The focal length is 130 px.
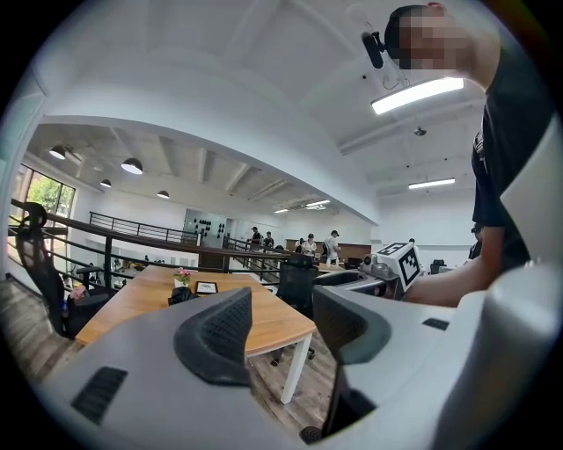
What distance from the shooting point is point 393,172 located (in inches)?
120.72

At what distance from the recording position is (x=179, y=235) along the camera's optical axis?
16.928 ft

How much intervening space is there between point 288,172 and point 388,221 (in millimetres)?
4238

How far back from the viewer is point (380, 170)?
3.17m

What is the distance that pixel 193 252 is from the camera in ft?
3.90

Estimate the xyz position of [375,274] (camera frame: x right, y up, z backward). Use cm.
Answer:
(17.2, -9.7, -20.7)

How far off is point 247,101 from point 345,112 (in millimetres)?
1767

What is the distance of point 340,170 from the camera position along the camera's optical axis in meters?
2.74

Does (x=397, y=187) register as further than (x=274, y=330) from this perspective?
Yes

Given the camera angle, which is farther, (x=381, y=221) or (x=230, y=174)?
(x=230, y=174)

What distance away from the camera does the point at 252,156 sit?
1.54m

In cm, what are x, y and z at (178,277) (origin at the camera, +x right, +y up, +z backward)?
(-63.7, -33.5, -65.3)

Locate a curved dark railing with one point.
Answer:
[132, 230]

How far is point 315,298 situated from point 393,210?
548.7 cm

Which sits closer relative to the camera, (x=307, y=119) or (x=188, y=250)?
(x=188, y=250)

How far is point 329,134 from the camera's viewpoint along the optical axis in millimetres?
2542

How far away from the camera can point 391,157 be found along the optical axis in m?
2.59

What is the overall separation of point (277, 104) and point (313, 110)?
0.71 meters
